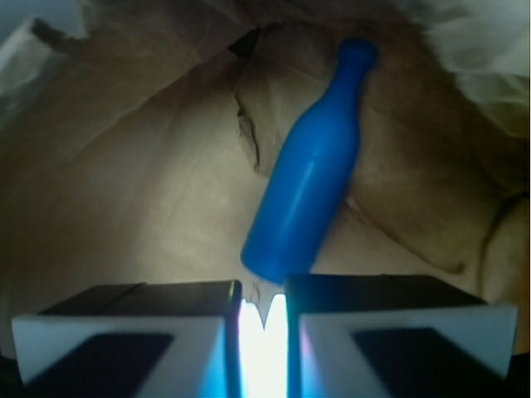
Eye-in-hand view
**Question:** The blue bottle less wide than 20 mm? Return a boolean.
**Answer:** false

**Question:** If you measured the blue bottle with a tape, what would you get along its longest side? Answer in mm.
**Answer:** 109 mm

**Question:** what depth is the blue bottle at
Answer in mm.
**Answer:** 110 mm

